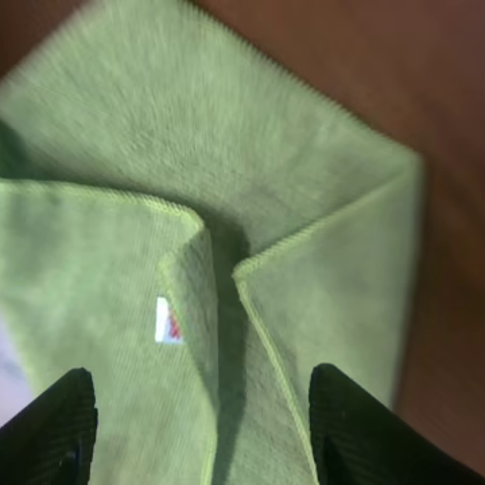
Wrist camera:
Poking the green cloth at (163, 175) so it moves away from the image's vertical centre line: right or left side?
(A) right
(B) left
A
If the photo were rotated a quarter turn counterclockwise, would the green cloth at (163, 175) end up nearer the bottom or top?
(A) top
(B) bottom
B
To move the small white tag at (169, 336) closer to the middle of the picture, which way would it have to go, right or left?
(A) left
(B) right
B
